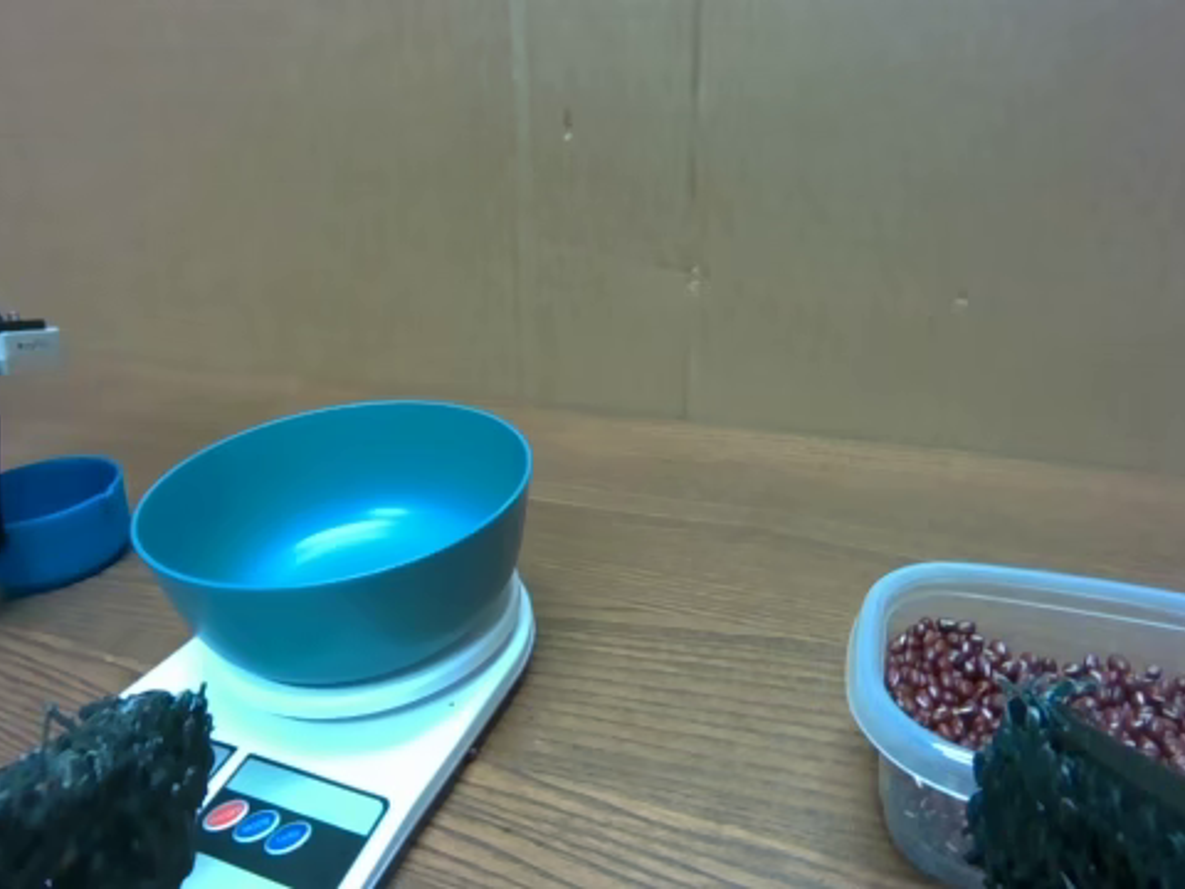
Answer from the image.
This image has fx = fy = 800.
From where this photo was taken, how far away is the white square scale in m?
0.311 meters
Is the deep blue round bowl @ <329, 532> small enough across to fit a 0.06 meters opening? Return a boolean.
false
